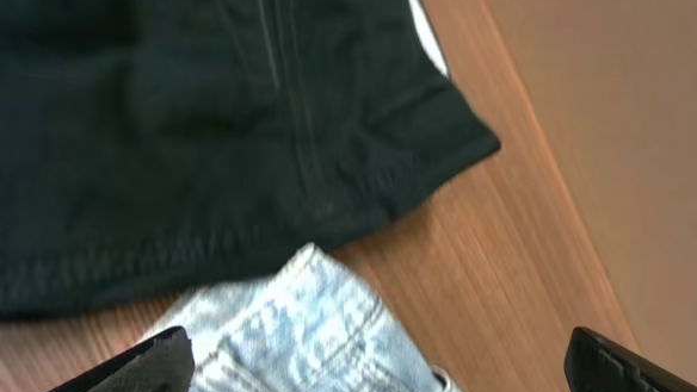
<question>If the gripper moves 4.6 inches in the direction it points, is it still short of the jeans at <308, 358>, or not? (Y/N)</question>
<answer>N</answer>
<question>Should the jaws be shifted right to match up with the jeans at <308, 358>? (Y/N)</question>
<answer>N</answer>
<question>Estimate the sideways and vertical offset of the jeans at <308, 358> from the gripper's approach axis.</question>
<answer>left: 1.3 inches and down: 2.4 inches</answer>
